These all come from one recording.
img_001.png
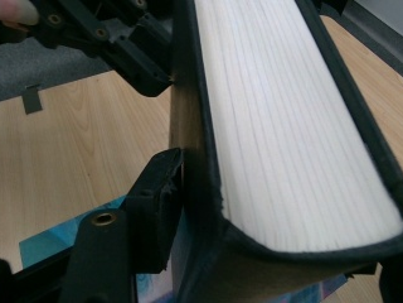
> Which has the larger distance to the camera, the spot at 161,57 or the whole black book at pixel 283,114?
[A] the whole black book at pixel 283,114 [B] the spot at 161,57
B
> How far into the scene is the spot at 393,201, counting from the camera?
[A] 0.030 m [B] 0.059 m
B
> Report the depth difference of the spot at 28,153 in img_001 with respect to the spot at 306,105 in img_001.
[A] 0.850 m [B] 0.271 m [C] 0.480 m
B
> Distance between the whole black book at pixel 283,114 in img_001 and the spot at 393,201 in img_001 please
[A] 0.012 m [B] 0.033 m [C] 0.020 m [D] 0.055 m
B
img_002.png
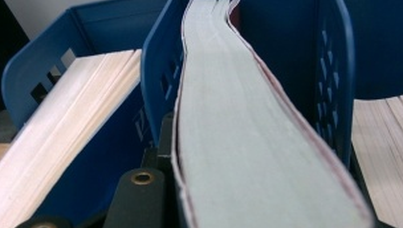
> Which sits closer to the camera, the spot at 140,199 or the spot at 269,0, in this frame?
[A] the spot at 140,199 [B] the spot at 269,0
A
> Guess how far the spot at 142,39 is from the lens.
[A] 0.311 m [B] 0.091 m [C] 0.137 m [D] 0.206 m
D
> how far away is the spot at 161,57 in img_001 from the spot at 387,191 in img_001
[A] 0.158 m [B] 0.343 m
A
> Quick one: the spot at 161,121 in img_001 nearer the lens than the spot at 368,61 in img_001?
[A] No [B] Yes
B
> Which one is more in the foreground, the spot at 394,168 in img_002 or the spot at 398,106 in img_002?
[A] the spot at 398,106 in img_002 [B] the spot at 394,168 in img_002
B
